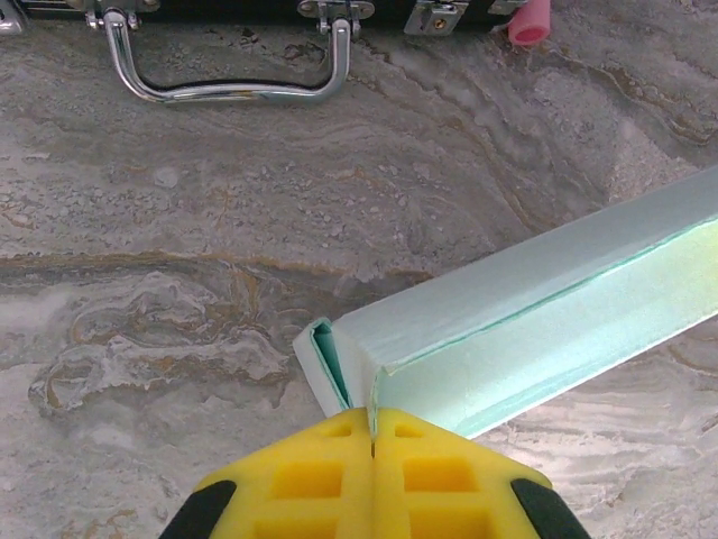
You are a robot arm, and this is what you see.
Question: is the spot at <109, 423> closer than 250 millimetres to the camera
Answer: Yes.

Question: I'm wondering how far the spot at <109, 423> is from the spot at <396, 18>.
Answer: 229 millimetres.

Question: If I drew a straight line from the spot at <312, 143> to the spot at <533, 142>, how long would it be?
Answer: 126 millimetres.

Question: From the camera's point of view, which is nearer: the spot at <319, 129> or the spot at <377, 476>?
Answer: The spot at <377, 476>.

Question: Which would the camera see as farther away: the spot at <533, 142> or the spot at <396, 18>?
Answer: The spot at <533, 142>.

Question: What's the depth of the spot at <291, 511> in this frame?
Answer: 57 millimetres.

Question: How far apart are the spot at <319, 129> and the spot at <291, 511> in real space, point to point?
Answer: 195 millimetres.

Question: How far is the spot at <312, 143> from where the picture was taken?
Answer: 221 millimetres.

